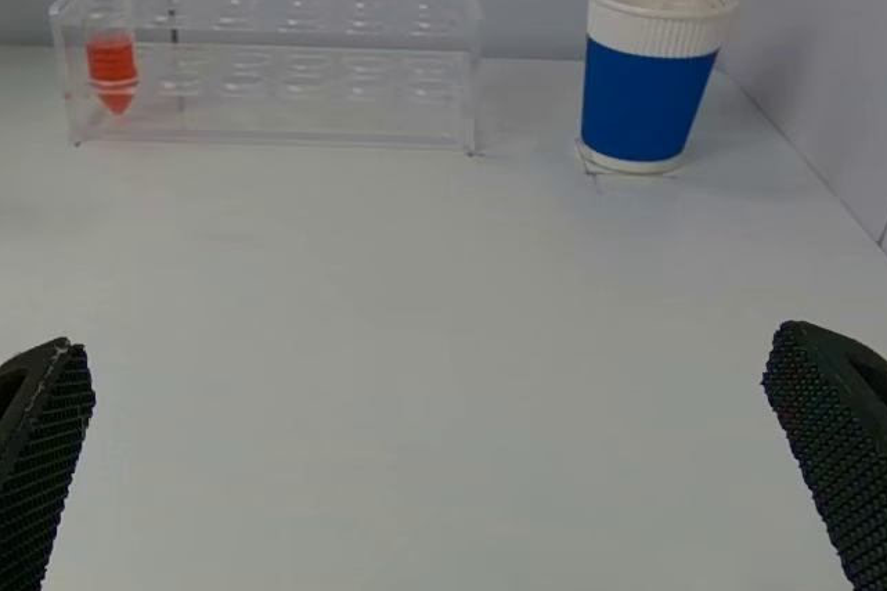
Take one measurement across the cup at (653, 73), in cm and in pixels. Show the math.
Actual size ≈ 6.2 cm
Edge pixels: (585, 70), (707, 76)
Size in pixels = √((707 - 585)² + (76 - 70)²) = 122 px
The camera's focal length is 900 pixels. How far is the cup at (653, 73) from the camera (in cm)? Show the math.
Distance = focal length × actual size / size in pixels = 900 × 6.2 / 122 = 45.7 cm
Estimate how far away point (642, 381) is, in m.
0.36
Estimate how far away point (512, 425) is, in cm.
33.5
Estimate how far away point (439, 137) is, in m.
0.53
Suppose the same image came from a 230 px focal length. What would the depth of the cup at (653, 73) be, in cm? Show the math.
Distance = focal length × actual size / size in pixels = 230 × 6.2 / 122 = 11.7 cm
